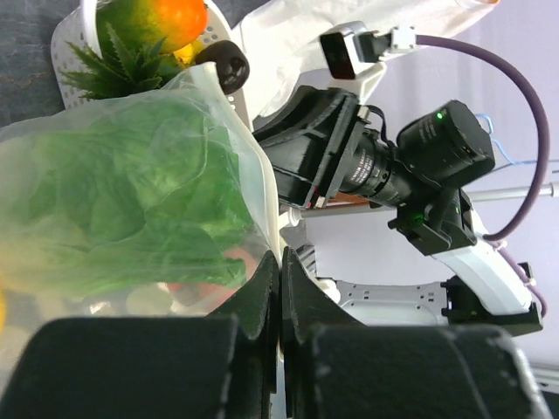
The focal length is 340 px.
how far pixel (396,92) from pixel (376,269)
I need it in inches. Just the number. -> 17.9
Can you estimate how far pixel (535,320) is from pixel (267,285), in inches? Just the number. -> 18.9
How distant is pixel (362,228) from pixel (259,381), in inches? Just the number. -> 35.3
